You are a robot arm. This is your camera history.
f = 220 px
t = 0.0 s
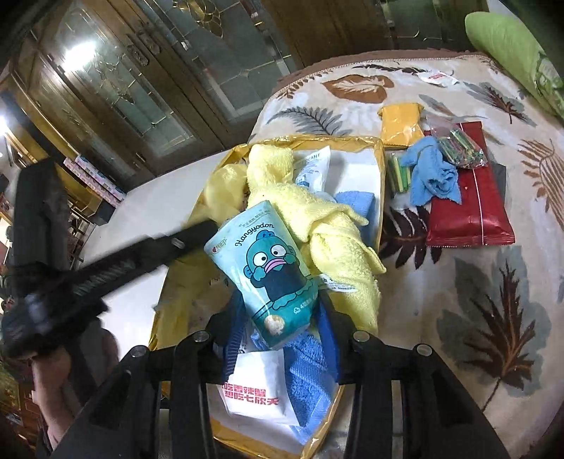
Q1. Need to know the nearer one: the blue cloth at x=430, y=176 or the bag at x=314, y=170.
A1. That's the blue cloth.

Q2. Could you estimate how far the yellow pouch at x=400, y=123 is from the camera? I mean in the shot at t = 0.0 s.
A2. Around 7.6 inches.

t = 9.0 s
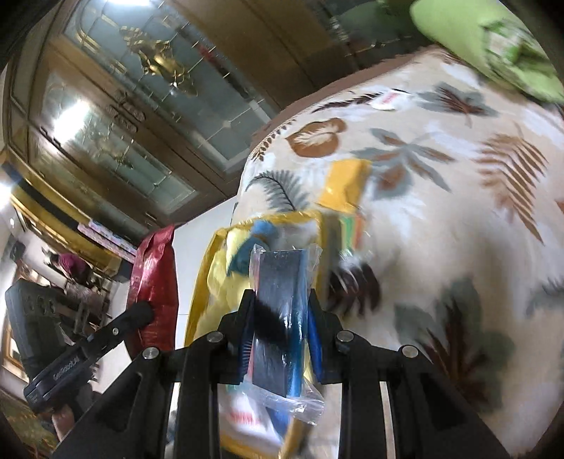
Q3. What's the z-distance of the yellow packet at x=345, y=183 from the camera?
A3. 10.1 inches.

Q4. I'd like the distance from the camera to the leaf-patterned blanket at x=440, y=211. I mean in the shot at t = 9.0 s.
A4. 7.7 inches from the camera.

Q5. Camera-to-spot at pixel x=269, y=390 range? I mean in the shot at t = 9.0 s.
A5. Maybe 3.8 inches.

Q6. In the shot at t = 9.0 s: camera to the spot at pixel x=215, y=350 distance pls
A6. Approximately 2.8 inches.

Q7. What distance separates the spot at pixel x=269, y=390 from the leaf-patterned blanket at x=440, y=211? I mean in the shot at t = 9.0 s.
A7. My estimate is 9.4 inches.

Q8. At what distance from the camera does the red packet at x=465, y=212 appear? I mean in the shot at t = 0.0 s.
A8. Estimated at 5.1 inches.

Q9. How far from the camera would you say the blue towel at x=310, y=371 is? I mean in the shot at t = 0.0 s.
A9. 5.3 inches from the camera.

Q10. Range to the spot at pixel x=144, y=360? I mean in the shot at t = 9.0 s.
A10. Approximately 2.4 inches.

